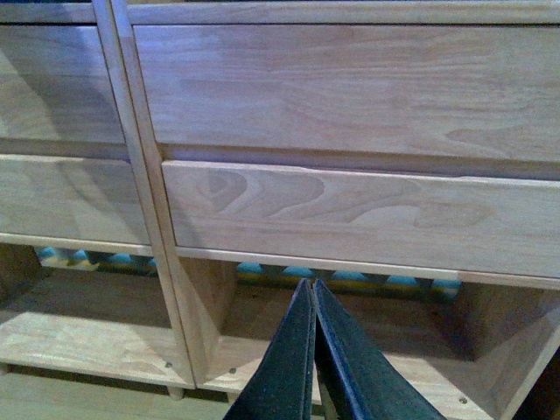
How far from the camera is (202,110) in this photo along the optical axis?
0.397 metres

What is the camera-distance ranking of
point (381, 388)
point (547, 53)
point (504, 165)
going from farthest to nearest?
1. point (504, 165)
2. point (547, 53)
3. point (381, 388)

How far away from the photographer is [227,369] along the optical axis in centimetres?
76.9

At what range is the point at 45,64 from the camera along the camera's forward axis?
1.294 ft

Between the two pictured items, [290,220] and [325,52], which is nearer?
[325,52]

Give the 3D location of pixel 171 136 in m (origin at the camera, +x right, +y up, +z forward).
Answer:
(-0.132, 0.094, 0.422)

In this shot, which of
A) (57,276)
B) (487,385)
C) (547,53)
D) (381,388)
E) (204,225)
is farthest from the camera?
(57,276)

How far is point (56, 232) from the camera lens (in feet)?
1.772

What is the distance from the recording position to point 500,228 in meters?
0.428

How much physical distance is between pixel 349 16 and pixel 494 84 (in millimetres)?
158

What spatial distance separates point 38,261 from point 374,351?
1235 millimetres

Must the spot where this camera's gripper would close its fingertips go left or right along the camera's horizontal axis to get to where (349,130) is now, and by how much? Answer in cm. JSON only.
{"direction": "right", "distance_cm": 6.9}

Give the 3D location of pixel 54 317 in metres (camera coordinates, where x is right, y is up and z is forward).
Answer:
(-0.587, -0.268, 0.898)

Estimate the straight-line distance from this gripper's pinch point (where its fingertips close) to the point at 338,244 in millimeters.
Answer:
382

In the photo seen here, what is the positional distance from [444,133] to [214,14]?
0.268 metres

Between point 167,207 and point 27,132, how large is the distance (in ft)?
0.657

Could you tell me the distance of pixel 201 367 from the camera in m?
0.729

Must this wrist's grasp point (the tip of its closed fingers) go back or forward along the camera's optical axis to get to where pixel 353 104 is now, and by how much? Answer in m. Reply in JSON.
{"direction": "forward", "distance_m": 0.268}

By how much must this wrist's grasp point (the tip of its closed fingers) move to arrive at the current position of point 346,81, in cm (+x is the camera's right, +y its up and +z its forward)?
(6.0, 15.9, 25.6)

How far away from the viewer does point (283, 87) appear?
36.9 cm

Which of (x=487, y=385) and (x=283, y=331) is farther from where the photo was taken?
(x=487, y=385)

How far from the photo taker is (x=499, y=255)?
1.479 ft

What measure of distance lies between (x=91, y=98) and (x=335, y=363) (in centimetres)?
44.5

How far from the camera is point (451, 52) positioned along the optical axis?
32.9 cm

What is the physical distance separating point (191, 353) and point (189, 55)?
0.535m

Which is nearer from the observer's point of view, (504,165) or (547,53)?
(547,53)

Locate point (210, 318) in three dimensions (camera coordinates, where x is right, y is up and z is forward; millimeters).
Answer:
(-151, -225, 752)
